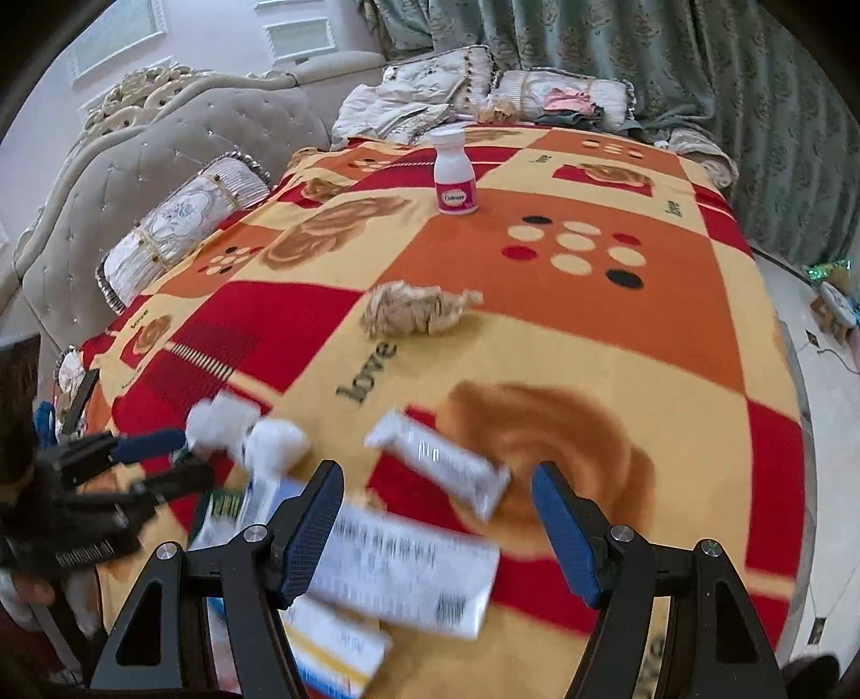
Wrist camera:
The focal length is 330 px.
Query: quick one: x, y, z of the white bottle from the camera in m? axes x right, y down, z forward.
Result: (0.026, -0.240, 0.326)
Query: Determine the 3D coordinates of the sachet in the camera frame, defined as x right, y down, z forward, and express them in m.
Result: (0.007, 0.041, 0.166)
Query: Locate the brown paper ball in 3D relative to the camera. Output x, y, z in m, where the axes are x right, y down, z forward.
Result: (-0.012, -0.050, 0.226)
